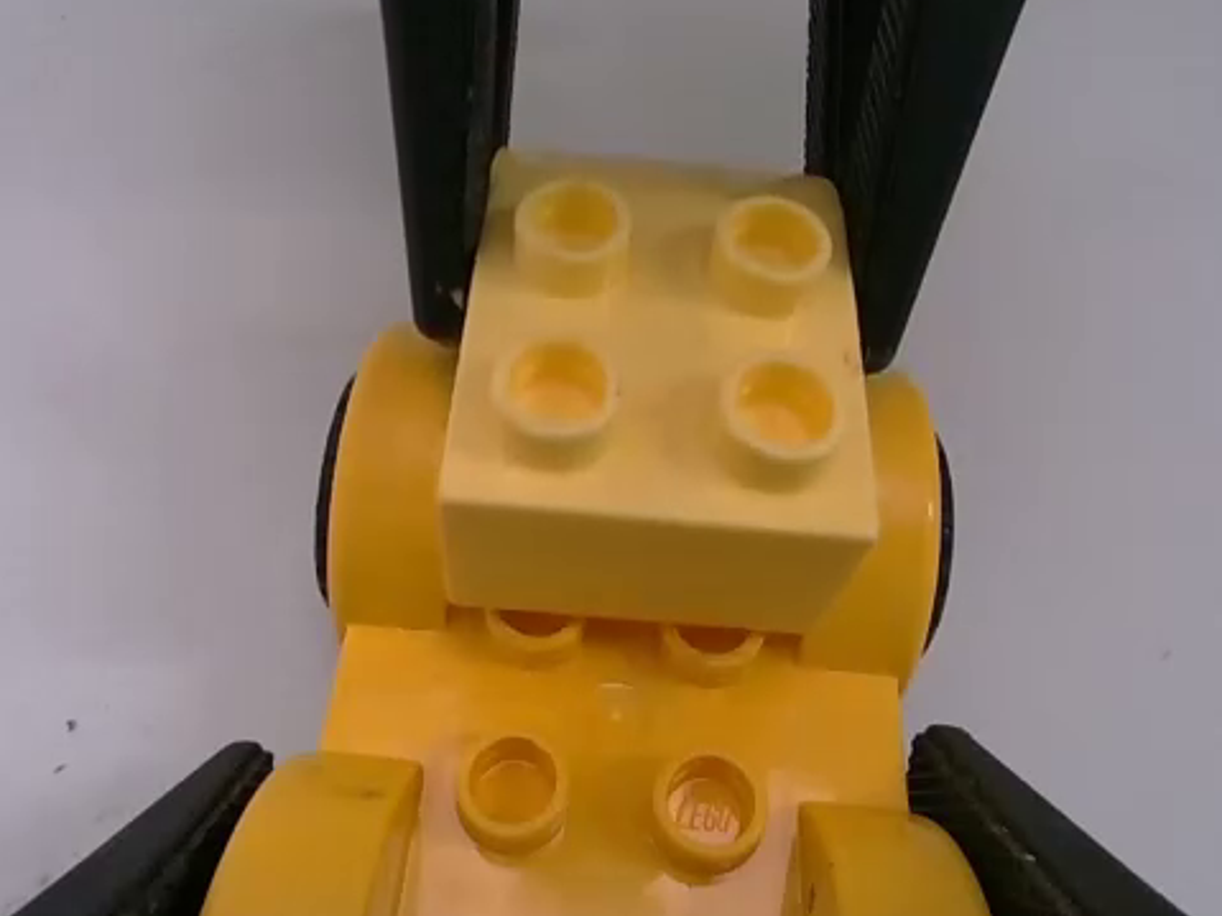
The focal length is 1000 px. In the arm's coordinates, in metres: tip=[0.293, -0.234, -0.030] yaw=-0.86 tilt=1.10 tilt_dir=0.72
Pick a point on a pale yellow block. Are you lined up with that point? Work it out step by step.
Pale yellow block: at (659, 557)
Where the gripper would land if lowered vertically: (588, 794)
Error right in the image ≈ 0.007 m
Error up in the image ≈ 0.008 m
Image right, in the arm's axes = (cos(yaw), sin(yaw)) = (cos(-0.86), sin(-0.86)) = (0.652, -0.758)
Image up, in the arm's axes = (-sin(yaw), cos(yaw)) = (0.758, 0.652)
Move = error right × image right + error up × image up = 0.007 × (0.652, -0.758) + 0.008 × (0.758, 0.652) = (0.011, 0.000) m
New position = tip + move = (0.293, -0.234) + (0.011, 0.000) = (0.304, -0.234) m
Distance to move = √(0.011² + 0.000²) = 0.011 m
Lined up (within 0.02 m)? 0.011 < 0.02, so yes
